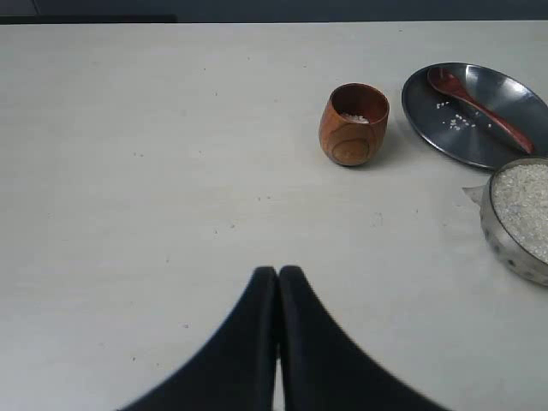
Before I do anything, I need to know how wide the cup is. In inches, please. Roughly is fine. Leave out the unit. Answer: 3
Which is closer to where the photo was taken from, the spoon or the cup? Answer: cup
